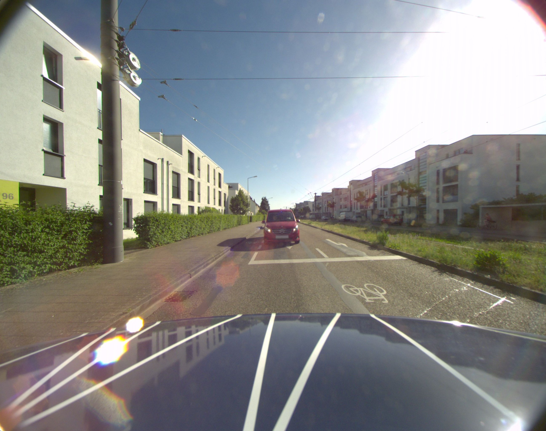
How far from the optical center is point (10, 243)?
397 cm

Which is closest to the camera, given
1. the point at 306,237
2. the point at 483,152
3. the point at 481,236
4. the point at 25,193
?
the point at 25,193

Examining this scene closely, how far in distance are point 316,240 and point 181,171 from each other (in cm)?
1401

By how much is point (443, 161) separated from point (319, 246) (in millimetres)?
31894

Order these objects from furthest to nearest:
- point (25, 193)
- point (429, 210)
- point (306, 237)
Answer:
point (429, 210) > point (306, 237) > point (25, 193)

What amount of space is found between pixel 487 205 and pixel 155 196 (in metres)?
32.5

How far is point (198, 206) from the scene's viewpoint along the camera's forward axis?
71.3 feet

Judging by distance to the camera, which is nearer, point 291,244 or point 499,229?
point 291,244

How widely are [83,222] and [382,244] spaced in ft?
34.9

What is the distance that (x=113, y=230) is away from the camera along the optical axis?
19.2 ft

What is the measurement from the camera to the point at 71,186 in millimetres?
8386

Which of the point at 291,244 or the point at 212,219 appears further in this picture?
the point at 212,219

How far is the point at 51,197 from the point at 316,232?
1633cm

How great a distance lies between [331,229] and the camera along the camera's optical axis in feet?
58.2

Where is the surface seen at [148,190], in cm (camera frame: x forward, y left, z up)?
(1376, 902, 192)

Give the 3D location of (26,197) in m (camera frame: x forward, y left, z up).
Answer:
(8.13, 10.48, 0.85)

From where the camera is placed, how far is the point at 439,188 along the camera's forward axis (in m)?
30.0

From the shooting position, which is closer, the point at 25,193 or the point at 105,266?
the point at 105,266

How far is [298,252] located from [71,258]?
7412mm

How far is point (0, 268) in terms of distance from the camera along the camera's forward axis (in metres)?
3.71

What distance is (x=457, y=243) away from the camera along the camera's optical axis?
10606 mm

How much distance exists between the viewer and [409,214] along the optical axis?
31992 mm

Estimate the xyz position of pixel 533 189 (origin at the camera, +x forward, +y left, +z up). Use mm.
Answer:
(26254, -35454, 3819)
